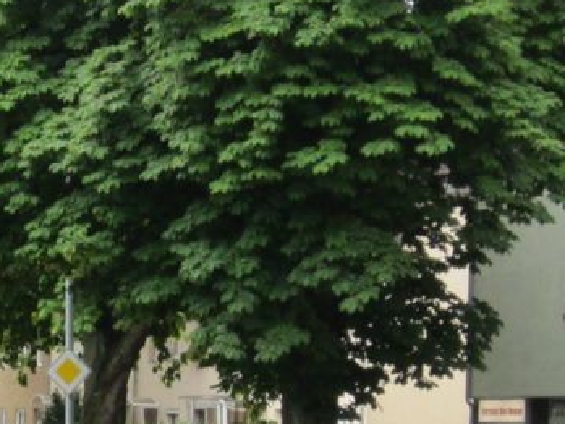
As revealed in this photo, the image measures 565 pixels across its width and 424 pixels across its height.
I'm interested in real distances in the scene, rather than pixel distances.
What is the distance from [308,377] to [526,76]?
5.73 metres

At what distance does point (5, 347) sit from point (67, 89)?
1663cm

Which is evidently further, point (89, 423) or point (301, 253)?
point (89, 423)

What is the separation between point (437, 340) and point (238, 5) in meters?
7.77

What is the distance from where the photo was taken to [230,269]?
26.3 meters

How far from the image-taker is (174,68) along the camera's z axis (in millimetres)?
25301

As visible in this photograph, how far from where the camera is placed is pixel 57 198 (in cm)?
2831

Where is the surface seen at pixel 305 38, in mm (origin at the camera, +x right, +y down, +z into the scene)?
(266, -2071, 24166)

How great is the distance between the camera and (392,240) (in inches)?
1042

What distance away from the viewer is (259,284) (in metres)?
26.5

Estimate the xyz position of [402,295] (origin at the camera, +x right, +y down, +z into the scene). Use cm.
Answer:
(175, 122, 2957)

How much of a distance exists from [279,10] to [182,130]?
89.3 inches

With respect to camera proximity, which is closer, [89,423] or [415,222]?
[415,222]

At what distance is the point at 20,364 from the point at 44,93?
766 inches

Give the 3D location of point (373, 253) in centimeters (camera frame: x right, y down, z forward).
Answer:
(116, 53, 2604)

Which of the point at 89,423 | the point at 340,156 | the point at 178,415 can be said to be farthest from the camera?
the point at 178,415

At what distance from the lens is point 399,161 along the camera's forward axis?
2583 centimetres

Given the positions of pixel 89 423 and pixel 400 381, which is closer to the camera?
pixel 400 381

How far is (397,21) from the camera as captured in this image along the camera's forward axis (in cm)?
2491

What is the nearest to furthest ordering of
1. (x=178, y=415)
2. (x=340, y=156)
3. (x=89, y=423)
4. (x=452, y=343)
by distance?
(x=340, y=156) → (x=452, y=343) → (x=89, y=423) → (x=178, y=415)

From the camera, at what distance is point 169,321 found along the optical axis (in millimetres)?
36361

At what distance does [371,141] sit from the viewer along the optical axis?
2508 centimetres

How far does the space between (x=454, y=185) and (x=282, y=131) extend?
2.89m
